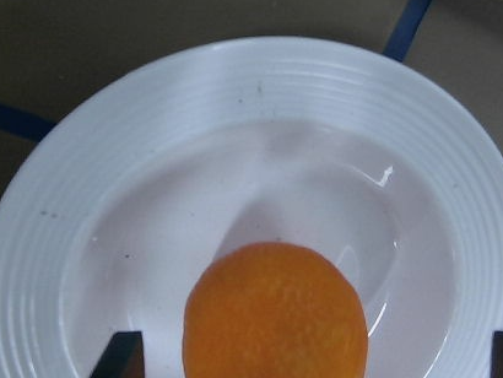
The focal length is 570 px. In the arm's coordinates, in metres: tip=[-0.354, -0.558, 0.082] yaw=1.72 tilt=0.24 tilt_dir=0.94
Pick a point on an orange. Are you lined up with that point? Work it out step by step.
Orange: at (274, 320)
Where the gripper would land: (284, 276)
Offset right in the picture ≈ -0.006 m
Offset up in the picture ≈ -0.010 m
Picture right, in the arm's axes = (cos(yaw), sin(yaw)) = (cos(1.72), sin(1.72)) = (-0.149, 0.989)
Picture up, in the arm's axes = (-sin(yaw), cos(yaw)) = (-0.989, -0.149)
Move = offset right × picture right + offset up × picture up = -0.006 × (-0.149, 0.989) + (-0.010) × (-0.989, -0.149) = (0.011, -0.004) m
Target = tip + move = (-0.354, -0.558) + (0.011, -0.004) = (-0.343, -0.562) m
Length of the move = √(0.011² + (-0.004)²) = 0.012 m
Lined up (within 0.02 m)? 0.012 < 0.02, so yes
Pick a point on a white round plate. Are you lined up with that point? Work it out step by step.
White round plate: at (320, 145)
Where the gripper would land: (284, 276)
Offset right in the picture ≈ 0.021 m
Offset up in the picture ≈ 0.038 m
Picture right, in the arm's axes = (cos(yaw), sin(yaw)) = (cos(1.72), sin(1.72)) = (-0.149, 0.989)
Picture up, in the arm's axes = (-sin(yaw), cos(yaw)) = (-0.989, -0.149)
Move = offset right × picture right + offset up × picture up = 0.021 × (-0.149, 0.989) + 0.038 × (-0.989, -0.149) = (-0.041, 0.015) m
Target = tip + move = (-0.354, -0.558) + (-0.041, 0.015) = (-0.395, -0.543) m
Length of the move = √((-0.041)² + 0.015²) = 0.044 m
Lined up (within 0.02 m)? 0.044 ≥ 0.02, so no
